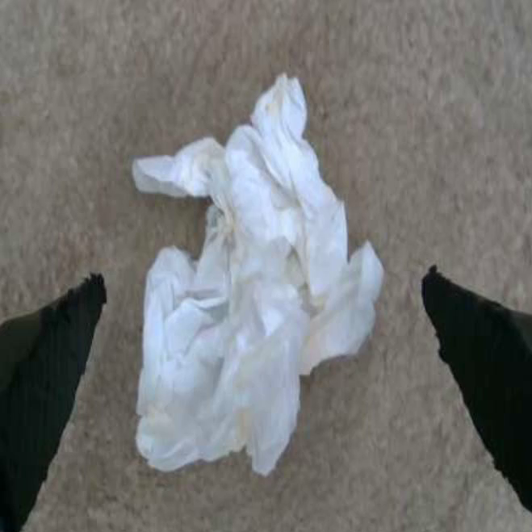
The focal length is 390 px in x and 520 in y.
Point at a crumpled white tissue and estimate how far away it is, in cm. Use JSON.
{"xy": [249, 322], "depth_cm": 11.7}
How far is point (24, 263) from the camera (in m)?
0.14
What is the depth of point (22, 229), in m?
0.14
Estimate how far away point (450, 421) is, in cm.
13.7
